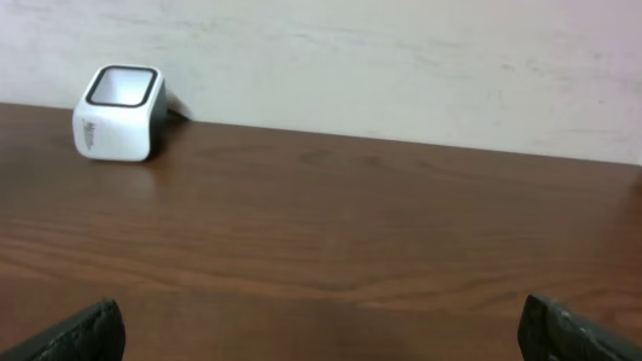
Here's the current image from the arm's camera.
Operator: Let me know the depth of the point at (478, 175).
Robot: 552 mm
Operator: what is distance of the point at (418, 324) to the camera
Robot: 309 mm
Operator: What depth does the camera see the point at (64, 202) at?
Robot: 395 mm
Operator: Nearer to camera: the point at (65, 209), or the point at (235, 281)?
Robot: The point at (235, 281)
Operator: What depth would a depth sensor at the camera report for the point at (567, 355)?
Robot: 77 mm
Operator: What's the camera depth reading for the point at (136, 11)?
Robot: 532 mm
